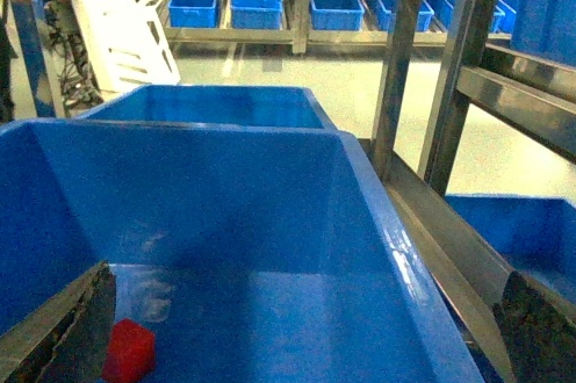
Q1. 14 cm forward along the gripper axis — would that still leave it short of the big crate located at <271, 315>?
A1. Yes.

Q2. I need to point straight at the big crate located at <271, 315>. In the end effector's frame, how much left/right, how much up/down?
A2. Left 0.9 cm; down 28.5 cm.

